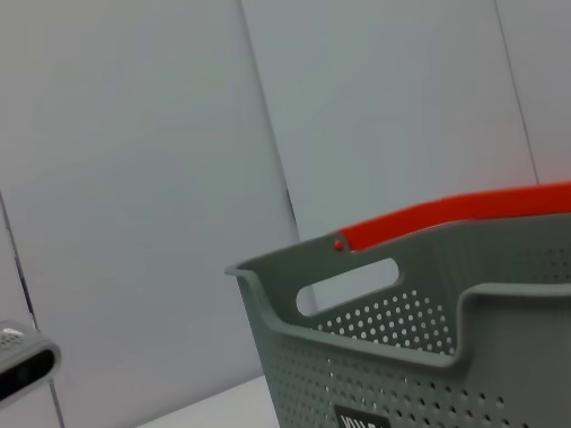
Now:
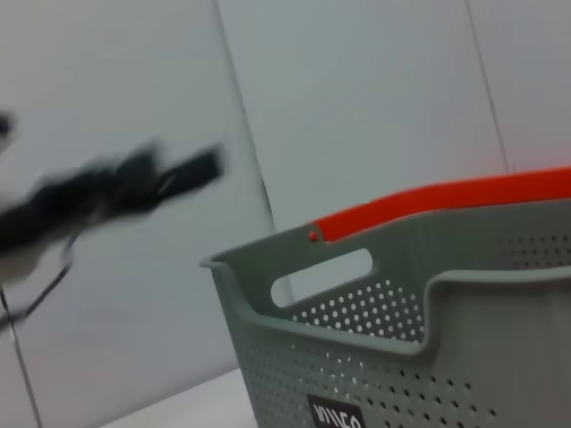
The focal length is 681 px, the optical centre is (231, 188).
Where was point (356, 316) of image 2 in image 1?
[381, 326]
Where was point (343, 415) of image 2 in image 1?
[371, 426]
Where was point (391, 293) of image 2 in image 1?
[417, 303]
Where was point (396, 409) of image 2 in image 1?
[426, 421]
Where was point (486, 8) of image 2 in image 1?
[516, 17]
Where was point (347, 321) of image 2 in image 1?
[372, 331]
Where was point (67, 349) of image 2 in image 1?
[91, 354]
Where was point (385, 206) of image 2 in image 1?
[412, 215]
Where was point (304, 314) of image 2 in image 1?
[329, 323]
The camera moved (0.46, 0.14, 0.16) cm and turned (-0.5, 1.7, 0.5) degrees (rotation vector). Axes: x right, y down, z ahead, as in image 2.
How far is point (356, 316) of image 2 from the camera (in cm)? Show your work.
Match in image 1: (381, 326)
Lens distortion: small
Corrected for the turn = (381, 326) rotated by (0.5, -1.7, -0.5) degrees = (361, 318)
Shift in x = 361 - 356 = 5 px, too small to triangulate
Estimated depth ~ 62.4 cm
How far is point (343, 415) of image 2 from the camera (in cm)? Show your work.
Match in image 1: (371, 426)
Lens distortion: small
Corrected for the turn = (371, 426) rotated by (0.5, -1.7, -0.5) degrees = (352, 417)
Shift in x = 352 - 343 = 9 px, too small to triangulate
Estimated depth ~ 39.8 cm
